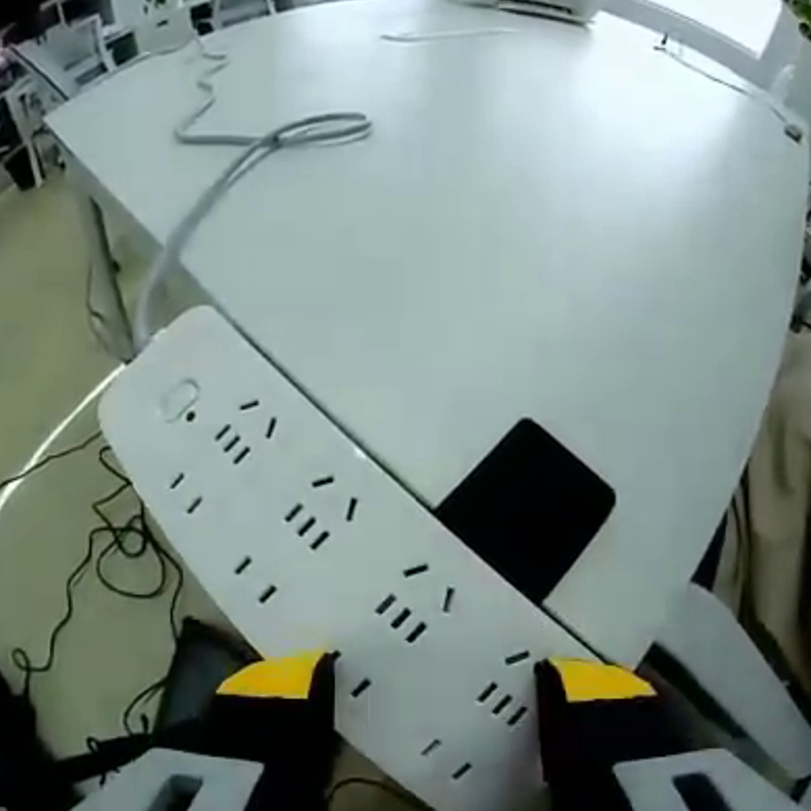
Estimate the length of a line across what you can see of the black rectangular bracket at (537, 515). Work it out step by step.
Real span ≈ 5.1 cm
Edge pixels: (479, 463), (581, 554)
Span in pixels = √((581 − 479)² + (554 − 463)²) = 137 px
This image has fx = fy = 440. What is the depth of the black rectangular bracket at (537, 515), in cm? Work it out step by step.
Distance = focal length × real span / span in pixels = 440 × 5.1 / 137 = 16.4 cm
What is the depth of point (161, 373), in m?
0.154
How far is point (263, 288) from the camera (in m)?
0.189
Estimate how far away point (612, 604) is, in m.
0.144
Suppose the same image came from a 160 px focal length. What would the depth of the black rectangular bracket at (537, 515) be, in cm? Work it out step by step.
Distance = focal length × real span / span in pixels = 160 × 5.1 / 137 = 6.0 cm
